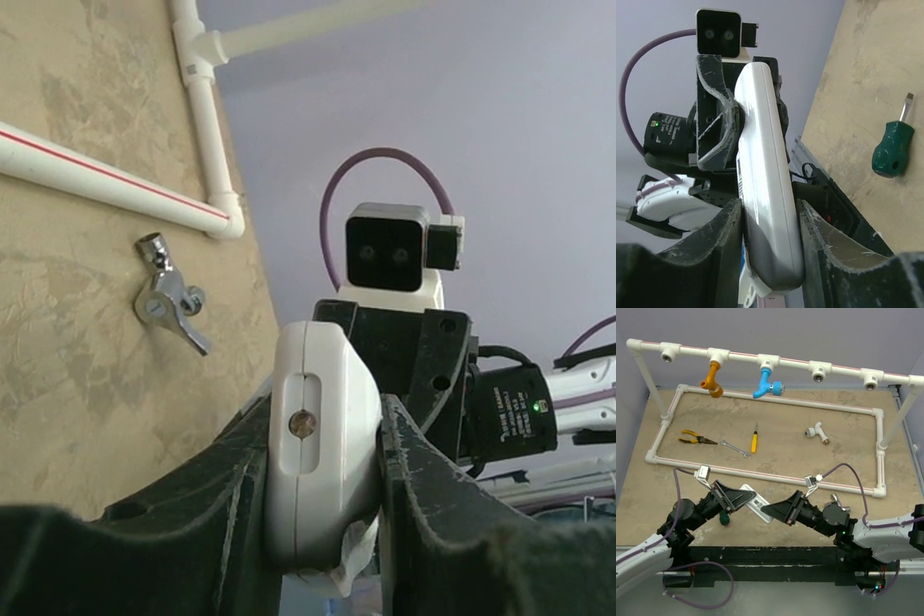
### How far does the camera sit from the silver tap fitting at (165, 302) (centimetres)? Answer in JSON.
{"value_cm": 41.1}

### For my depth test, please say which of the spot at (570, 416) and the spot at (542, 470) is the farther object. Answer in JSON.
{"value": "spot at (542, 470)"}

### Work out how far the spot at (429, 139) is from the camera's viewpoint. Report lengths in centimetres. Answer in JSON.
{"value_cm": 75.2}

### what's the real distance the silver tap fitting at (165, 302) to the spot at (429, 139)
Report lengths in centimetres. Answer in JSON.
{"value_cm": 49.2}

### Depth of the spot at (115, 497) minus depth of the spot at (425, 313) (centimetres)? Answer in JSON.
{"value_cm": 8.6}

